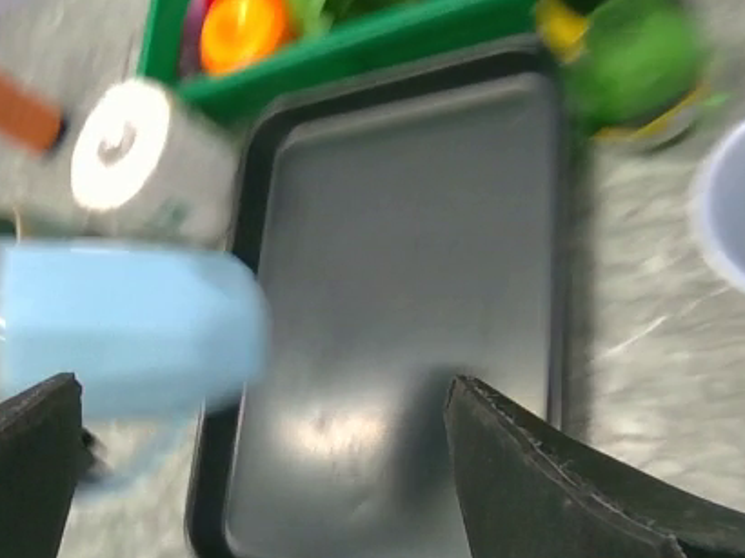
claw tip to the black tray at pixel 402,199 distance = 35 cm
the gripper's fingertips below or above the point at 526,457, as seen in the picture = above
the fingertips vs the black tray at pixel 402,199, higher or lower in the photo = lower
